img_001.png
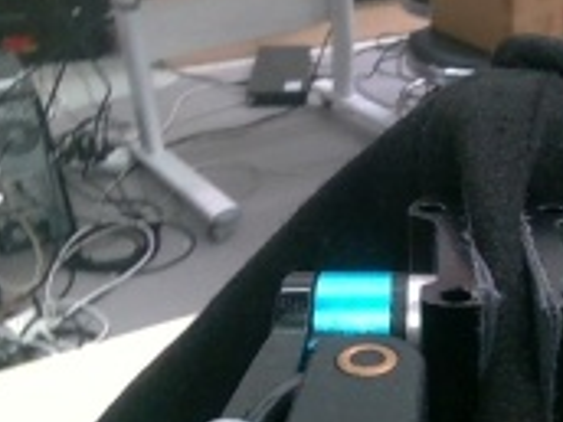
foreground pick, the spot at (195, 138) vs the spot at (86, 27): spot at (195, 138)
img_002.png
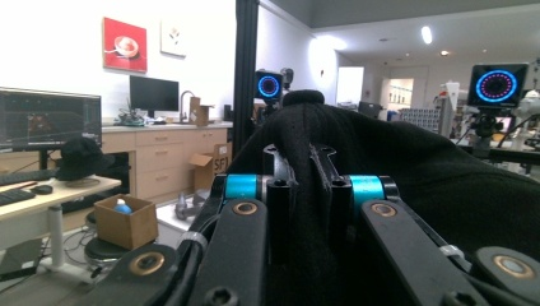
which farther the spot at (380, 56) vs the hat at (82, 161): spot at (380, 56)
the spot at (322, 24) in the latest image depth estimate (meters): 5.76
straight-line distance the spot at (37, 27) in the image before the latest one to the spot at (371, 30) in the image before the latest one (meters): 1.15
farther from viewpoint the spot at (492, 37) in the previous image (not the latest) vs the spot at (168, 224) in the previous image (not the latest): spot at (168, 224) in the previous image (not the latest)
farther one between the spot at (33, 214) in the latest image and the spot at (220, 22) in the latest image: spot at (220, 22) in the latest image
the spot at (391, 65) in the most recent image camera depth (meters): 6.06
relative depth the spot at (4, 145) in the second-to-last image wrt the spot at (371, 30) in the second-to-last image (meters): -1.18
